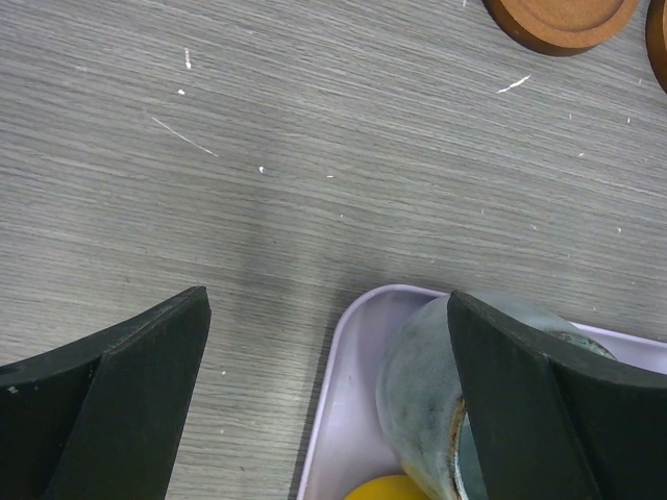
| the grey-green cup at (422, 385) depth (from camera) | 0.156 metres |
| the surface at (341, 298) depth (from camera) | 0.222 metres |
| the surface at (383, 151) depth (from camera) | 0.227 metres |
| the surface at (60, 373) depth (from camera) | 0.071 metres |
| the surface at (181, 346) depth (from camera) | 0.121 metres |
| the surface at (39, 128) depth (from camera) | 0.195 metres |
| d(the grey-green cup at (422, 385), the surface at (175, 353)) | 0.091 metres |
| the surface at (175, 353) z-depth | 0.117 metres |
